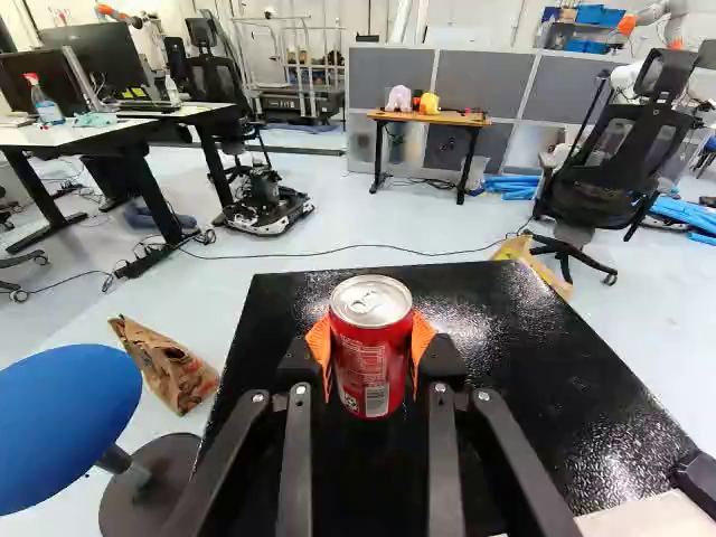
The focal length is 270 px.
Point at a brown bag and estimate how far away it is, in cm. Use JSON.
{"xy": [168, 364], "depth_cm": 86.9}
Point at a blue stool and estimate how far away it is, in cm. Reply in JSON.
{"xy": [64, 415], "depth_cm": 42.2}
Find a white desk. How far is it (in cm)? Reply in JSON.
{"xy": [67, 138], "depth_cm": 108.2}
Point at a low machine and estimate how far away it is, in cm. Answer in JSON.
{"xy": [270, 204], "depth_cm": 205.1}
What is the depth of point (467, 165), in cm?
250.9
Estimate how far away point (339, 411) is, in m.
0.27
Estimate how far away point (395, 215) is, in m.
2.37
